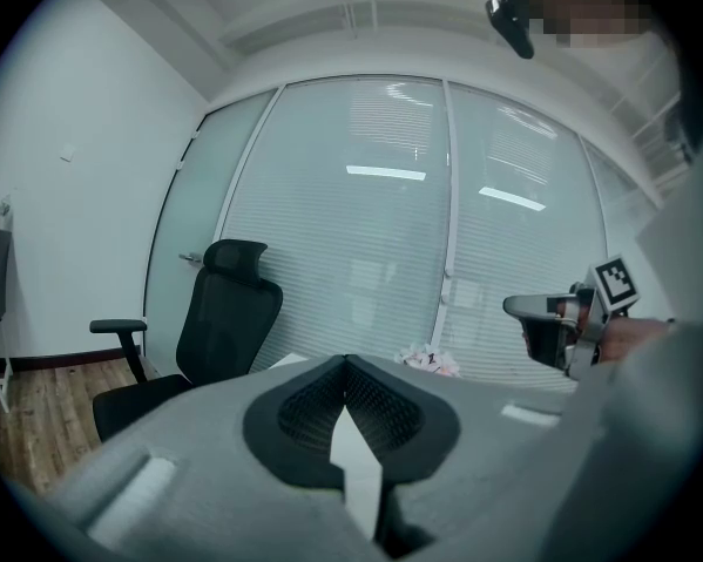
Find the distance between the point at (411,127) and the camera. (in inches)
26.5 in or so.
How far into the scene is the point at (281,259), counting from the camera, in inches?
29.4 in, roughly.
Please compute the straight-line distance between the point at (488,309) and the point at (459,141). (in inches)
About 30.7 in, straight-line.
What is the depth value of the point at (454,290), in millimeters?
The depth is 629 mm.
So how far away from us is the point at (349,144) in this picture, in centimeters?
The point at (349,144) sits about 71.8 cm away.
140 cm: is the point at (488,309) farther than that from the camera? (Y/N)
N
